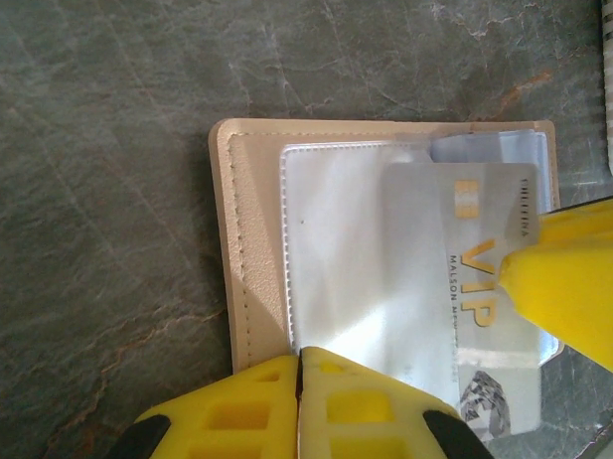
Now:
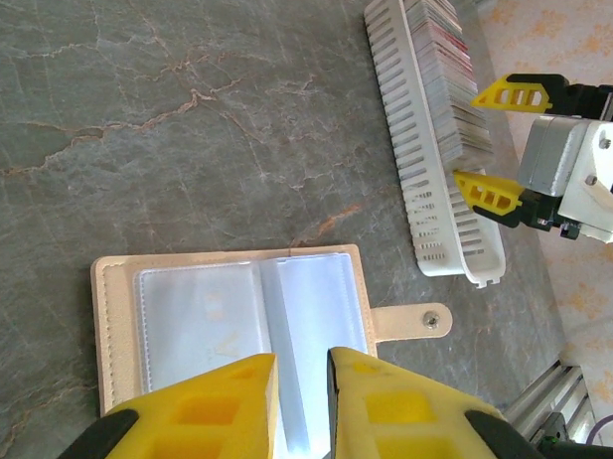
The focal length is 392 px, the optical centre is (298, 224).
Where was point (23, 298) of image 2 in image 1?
[98, 176]
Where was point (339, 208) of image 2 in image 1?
[526, 74]
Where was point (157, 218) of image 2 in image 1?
[292, 60]
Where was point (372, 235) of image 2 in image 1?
[561, 119]
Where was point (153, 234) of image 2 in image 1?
[286, 87]
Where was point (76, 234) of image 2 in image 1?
[172, 75]
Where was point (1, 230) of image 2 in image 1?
[53, 56]
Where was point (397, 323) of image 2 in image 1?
hidden
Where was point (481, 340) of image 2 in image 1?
out of view
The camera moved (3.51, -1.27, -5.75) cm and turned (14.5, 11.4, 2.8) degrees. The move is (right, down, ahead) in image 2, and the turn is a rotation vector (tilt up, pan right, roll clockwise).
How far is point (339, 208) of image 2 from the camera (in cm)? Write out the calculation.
In image 1: (526, 74)
Lens distortion: small
Corrected for the turn = (526, 74) rotated by (-14.5, -11.4, -2.8) degrees = (417, 180)
Shift in x = 417 − 339 = 78 px
Pixels from centre = 417 − 298 = 119 px
Depth = (focal length × move right − pixels from centre × move ahead) / shift = (392 × 3.51 − 119 × (-5.75)) / 78 = (1375.92 − (-684.25)) / 78 = 2060.17 / 78 = 26.4 cm
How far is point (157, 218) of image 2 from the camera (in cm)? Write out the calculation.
In image 1: (292, 60)
Lens distortion: small
Corrected for the turn = (292, 60) rotated by (-14.5, -11.4, -2.8) degrees = (210, 168)
Shift in x = 210 − 157 = 53 px
Pixels from centre = 210 − 298 = -88 px
Depth = (focal length × move right − pixels from centre × move ahead) / shift = (392 × 3.51 − (-88) × (-5.75)) / 53 = (1375.92 − 506) / 53 = 869.92 / 53 = 16.4 cm
